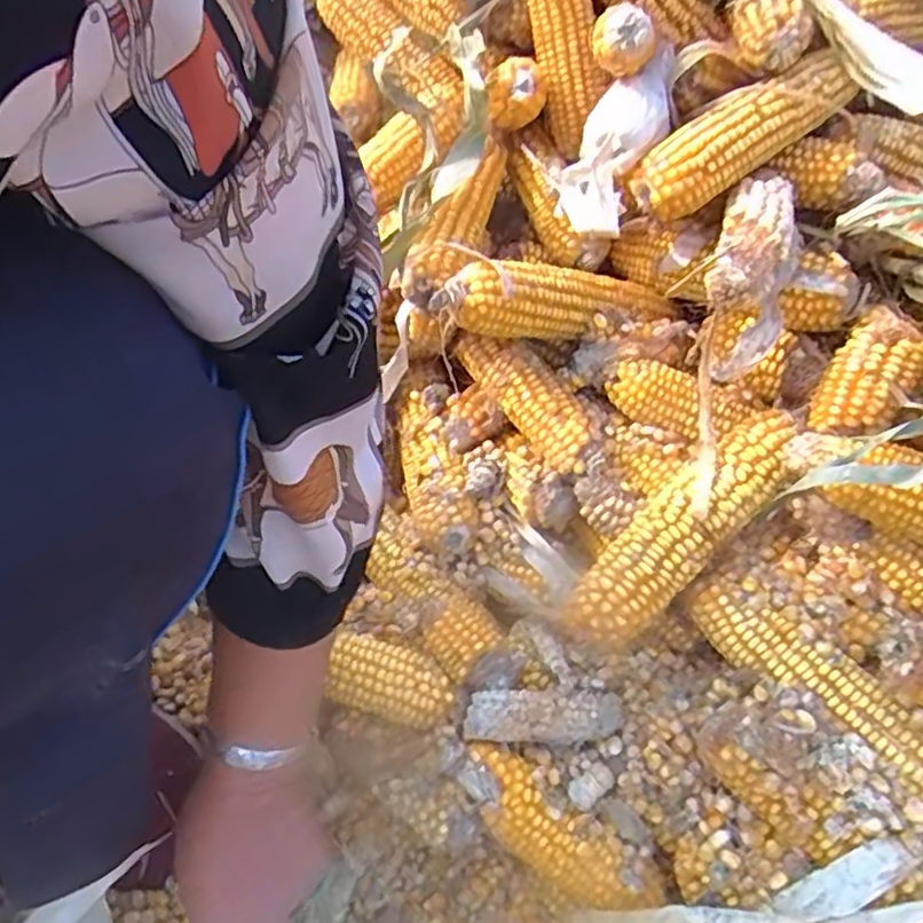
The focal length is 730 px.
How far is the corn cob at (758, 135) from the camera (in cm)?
46.6
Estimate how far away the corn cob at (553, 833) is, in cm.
43.4
